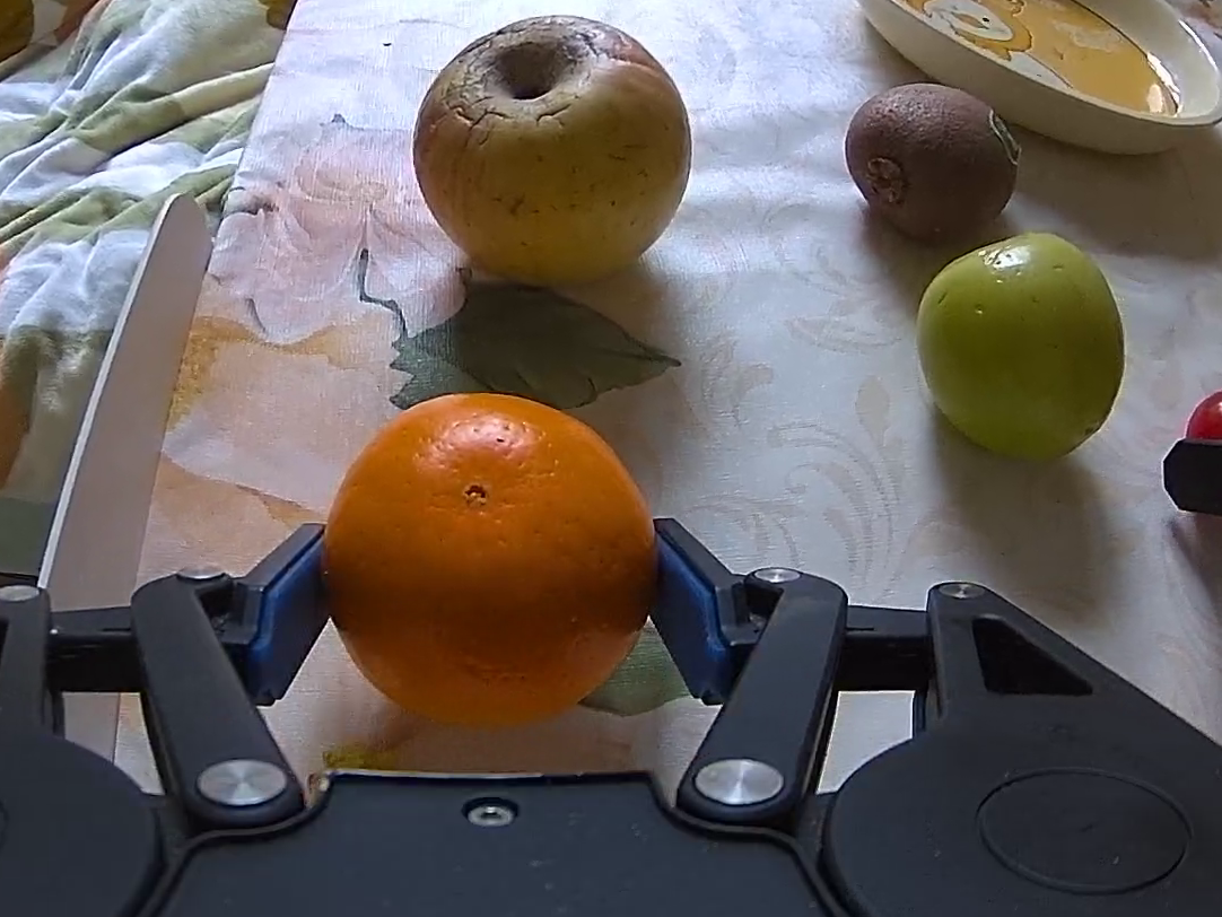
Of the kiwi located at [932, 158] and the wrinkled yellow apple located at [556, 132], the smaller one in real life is the kiwi.
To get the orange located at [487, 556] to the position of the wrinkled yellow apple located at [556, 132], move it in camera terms 2 centimetres right, 8 centimetres up and 7 centimetres forward.
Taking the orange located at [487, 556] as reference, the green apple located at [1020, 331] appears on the right side in the photo.
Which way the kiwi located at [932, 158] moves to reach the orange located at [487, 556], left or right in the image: left.
